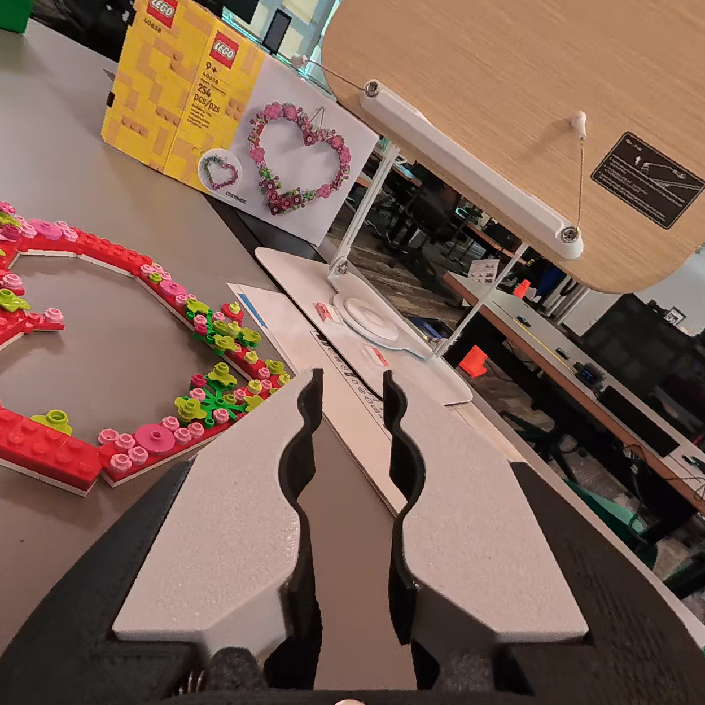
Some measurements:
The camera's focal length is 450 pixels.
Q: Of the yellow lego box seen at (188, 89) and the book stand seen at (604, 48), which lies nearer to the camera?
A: book stand
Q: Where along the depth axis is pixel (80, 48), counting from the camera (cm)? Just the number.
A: 71.6
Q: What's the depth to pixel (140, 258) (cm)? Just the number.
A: 30.8
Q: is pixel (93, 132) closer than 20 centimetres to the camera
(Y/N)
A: N
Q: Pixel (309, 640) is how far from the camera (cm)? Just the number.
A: 16.0
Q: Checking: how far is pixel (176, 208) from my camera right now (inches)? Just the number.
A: 17.2
